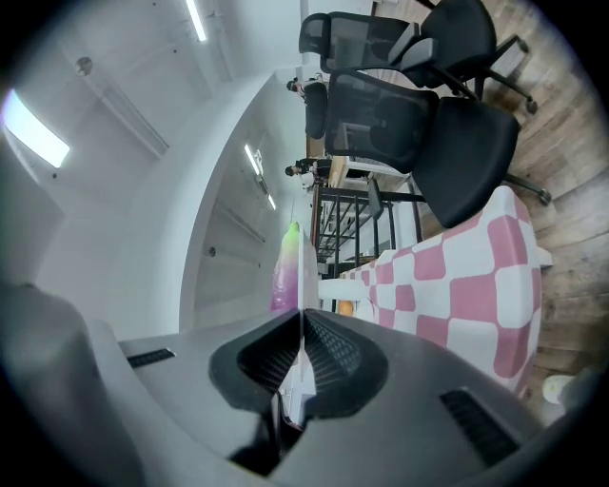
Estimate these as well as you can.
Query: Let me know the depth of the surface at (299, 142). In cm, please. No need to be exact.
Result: 427 centimeters
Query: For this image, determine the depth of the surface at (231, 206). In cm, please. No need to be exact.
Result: 364 centimeters
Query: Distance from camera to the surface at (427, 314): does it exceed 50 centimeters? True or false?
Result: false
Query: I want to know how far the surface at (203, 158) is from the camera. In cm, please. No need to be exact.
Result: 145 centimeters
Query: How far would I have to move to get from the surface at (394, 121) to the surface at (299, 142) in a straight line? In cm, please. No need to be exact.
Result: 468 centimeters
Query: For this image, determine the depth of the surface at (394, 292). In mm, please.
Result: 344 millimeters
